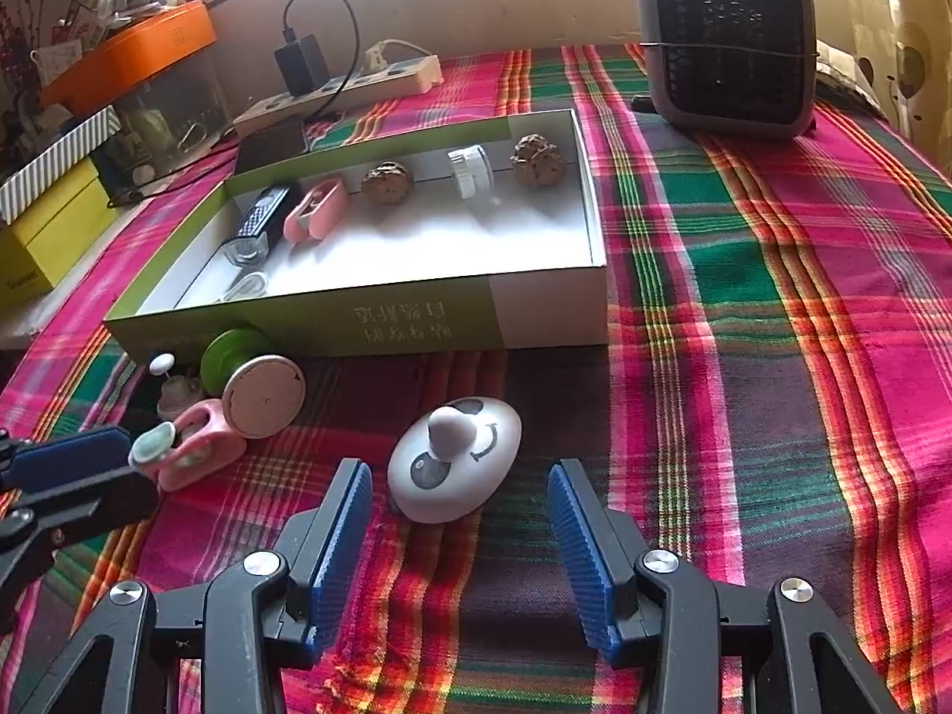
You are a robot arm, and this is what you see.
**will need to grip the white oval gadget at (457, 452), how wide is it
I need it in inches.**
~1.7 inches

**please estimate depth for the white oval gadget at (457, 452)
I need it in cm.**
~12.5 centimetres

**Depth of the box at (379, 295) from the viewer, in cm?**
~15.8 centimetres

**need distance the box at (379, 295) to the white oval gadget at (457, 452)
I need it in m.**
~0.062 metres

